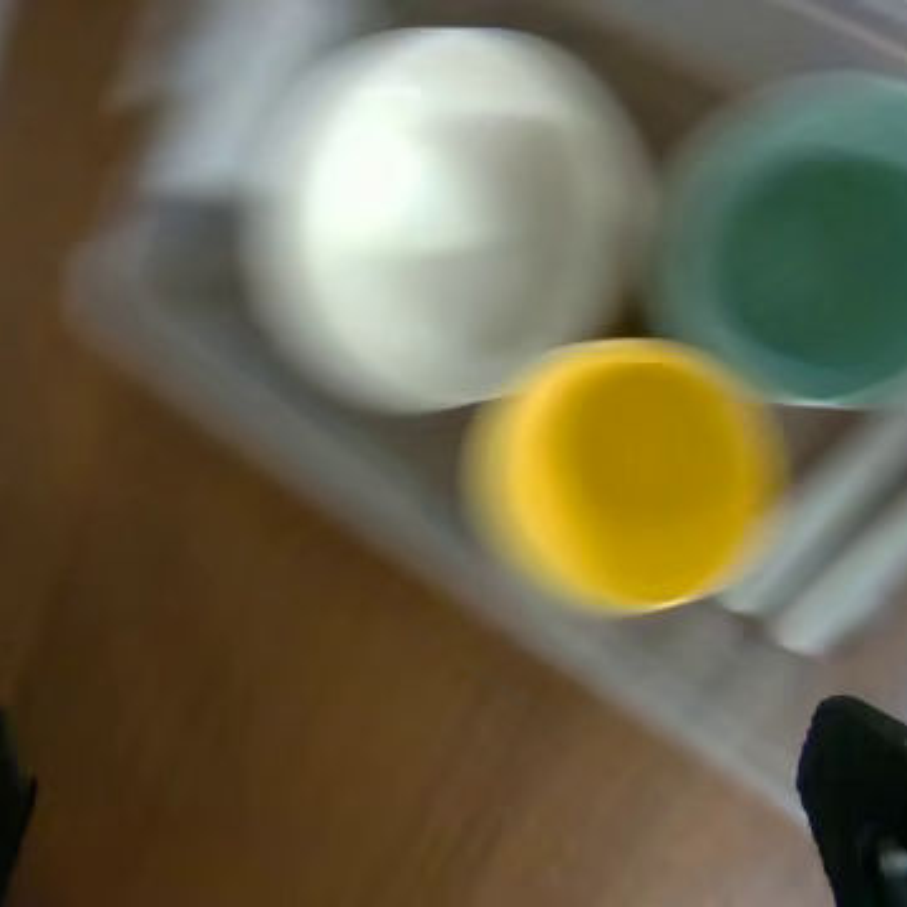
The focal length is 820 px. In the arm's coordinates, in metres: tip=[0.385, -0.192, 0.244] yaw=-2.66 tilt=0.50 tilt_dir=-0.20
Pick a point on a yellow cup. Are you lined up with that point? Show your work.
Yellow cup: pixel (626, 457)
Where the gripper would land: (634, 497)
Error right in the picture: about -0.003 m
Error up in the picture: about 0.012 m
Picture right, in the arm's axes = (cos(yaw), sin(yaw)) = (cos(-2.66), sin(-2.66)) = (-0.886, -0.463)
Picture up, in the arm's axes = (-sin(yaw), cos(yaw)) = (0.463, -0.886)
Move = error right * picture right + error up * picture up = -0.003 * (-0.886, -0.463) + 0.012 * (0.463, -0.886) = (0.008, -0.009) m
New position = tip + move = (0.385, -0.192) + (0.008, -0.009) = (0.393, -0.201) m
Distance to move = sqrt(0.008^2 + (-0.009)^2) = 0.012 m
Lined up (within 0.02 m)? 0.012 < 0.02, so yes
